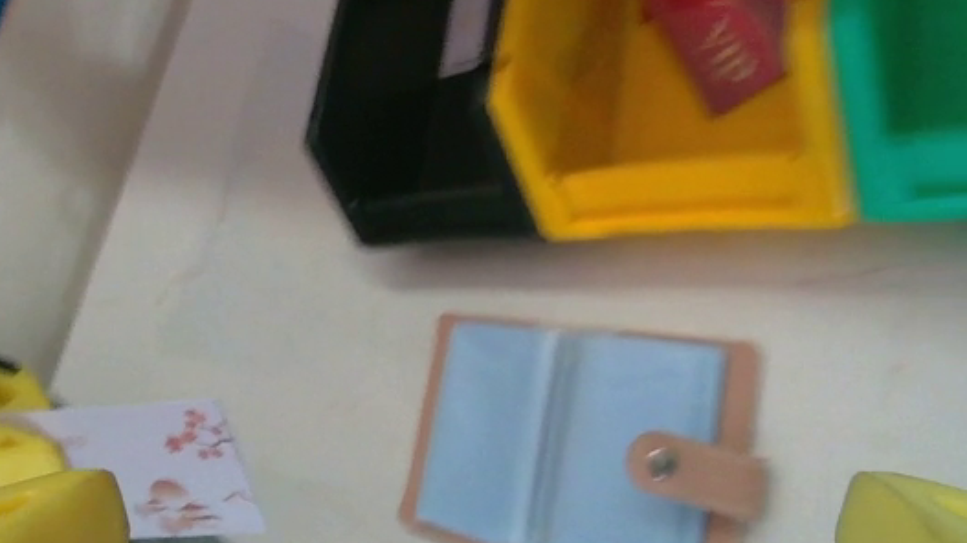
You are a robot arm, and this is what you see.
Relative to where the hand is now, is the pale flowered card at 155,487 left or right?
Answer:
Pretty sure it's left.
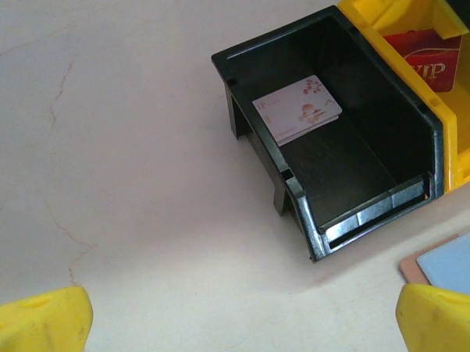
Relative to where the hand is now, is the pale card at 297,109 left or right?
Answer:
Pretty sure it's right.
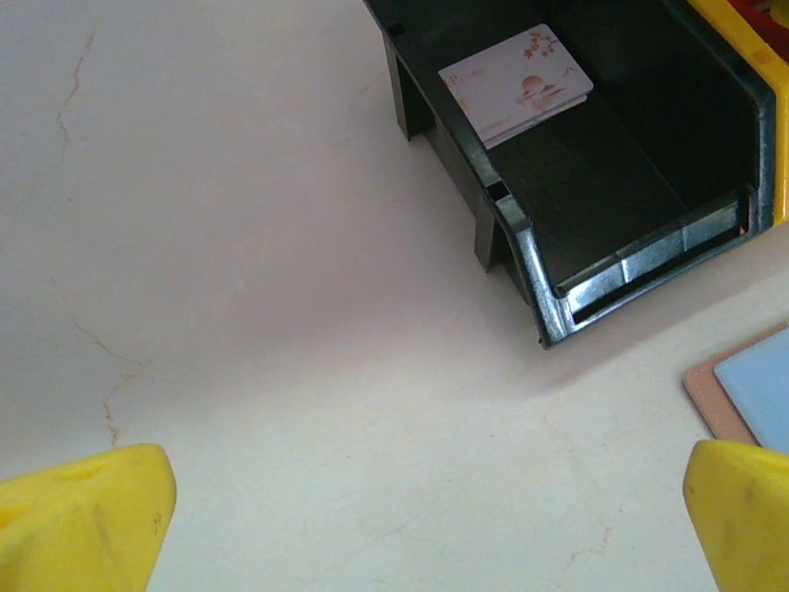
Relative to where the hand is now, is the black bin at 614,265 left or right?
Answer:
Pretty sure it's right.
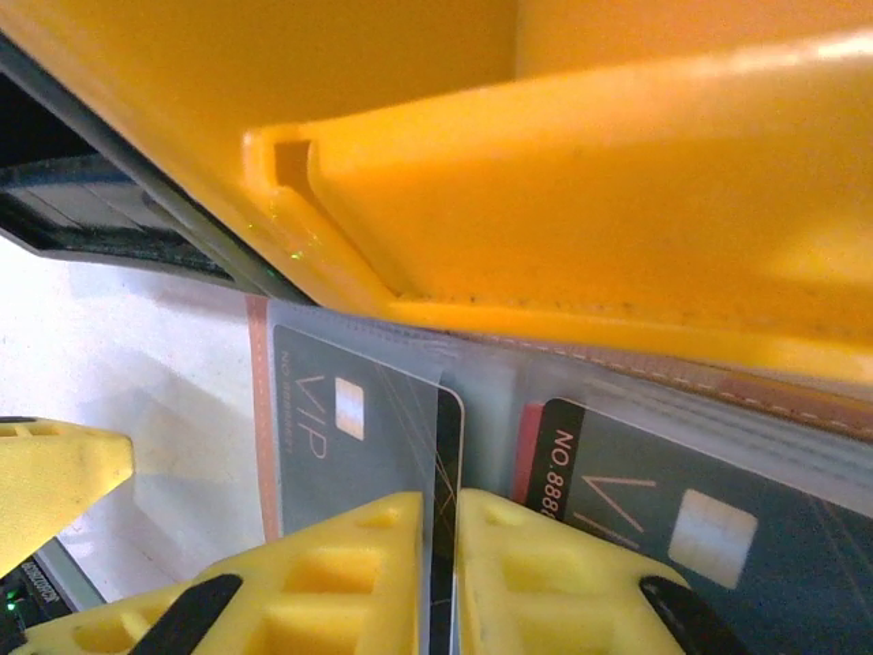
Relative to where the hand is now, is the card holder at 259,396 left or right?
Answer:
Pretty sure it's left.
